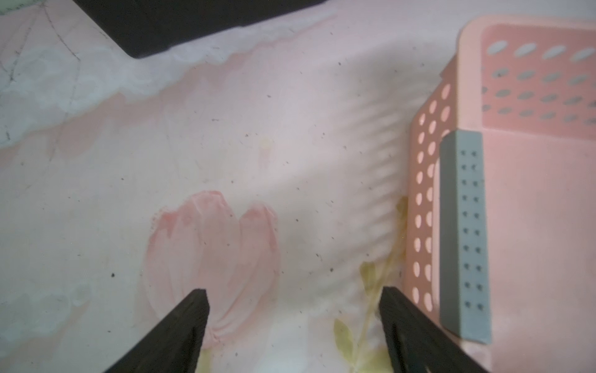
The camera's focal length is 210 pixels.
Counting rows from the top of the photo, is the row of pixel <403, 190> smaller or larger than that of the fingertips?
Smaller.
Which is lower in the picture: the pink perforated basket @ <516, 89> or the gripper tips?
The gripper tips.
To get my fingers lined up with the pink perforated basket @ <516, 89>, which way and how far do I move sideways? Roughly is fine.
15 cm to the right.
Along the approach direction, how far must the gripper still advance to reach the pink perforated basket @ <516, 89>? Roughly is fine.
9 cm.
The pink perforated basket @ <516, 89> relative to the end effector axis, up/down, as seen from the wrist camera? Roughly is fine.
8 cm up.
